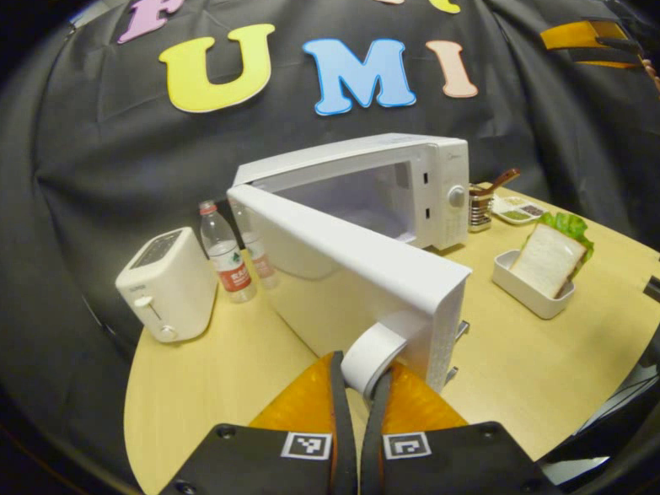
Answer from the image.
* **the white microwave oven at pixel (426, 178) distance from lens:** 48.9 cm
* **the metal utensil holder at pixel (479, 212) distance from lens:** 58.9 cm
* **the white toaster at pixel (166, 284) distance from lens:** 38.9 cm
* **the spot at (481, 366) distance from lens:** 28.9 cm
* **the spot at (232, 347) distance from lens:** 42.2 cm
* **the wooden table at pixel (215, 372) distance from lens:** 37.0 cm
